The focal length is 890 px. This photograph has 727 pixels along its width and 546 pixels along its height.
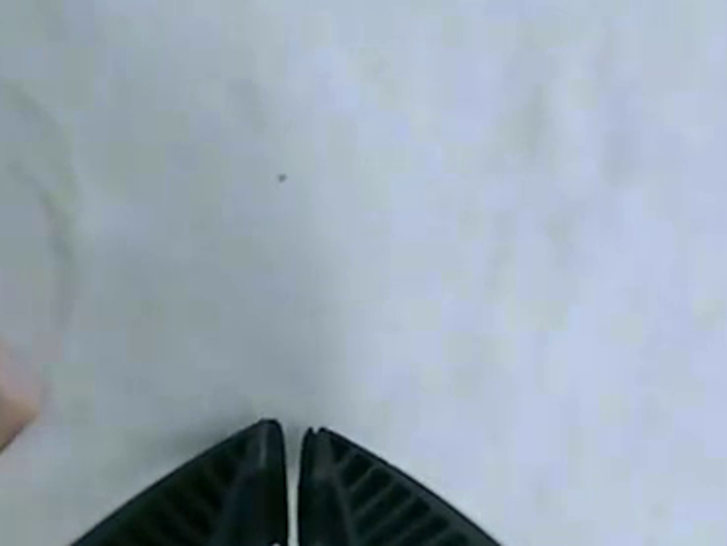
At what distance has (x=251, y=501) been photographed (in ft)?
0.352

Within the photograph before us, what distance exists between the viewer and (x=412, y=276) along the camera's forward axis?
115 millimetres

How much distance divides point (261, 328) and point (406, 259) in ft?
0.068

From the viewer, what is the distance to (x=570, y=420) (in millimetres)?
122

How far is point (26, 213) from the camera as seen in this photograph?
0.108 meters

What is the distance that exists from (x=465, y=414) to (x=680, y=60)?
5.2 cm

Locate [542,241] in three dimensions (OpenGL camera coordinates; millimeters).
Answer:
(23, 4, -115)

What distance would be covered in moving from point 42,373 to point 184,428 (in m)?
0.020

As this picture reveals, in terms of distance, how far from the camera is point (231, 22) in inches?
4.14

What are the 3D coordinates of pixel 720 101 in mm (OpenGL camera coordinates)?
(44, 21, -112)

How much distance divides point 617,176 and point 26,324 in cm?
7.7

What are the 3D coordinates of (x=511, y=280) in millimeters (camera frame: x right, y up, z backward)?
(19, -1, -116)

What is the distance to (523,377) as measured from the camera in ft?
0.392

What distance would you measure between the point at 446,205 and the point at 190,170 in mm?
32

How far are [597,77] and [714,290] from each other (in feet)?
0.106

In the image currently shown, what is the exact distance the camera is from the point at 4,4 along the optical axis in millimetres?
103

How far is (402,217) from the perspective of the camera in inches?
4.43

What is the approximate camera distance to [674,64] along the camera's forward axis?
0.111 m
